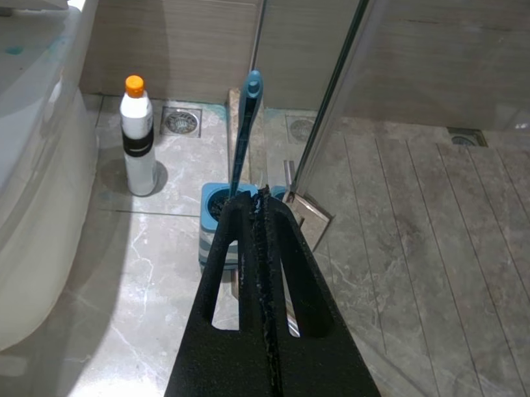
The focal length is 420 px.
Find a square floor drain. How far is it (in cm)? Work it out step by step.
Location: (181, 118)
Edges: (161, 120), (200, 123)
Size in pixels = √((200 − 161)² + (123 − 120)²) = 39 px
Real size ≈ 9.5 cm
Distance from the camera = focal length × real size ÷ size in pixels = 420 × 9.5 ÷ 39 = 102.3 cm
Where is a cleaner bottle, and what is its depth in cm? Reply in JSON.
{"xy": [135, 105], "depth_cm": 71.7}
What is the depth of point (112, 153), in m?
0.944
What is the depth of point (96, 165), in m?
0.924
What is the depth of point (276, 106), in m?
1.005
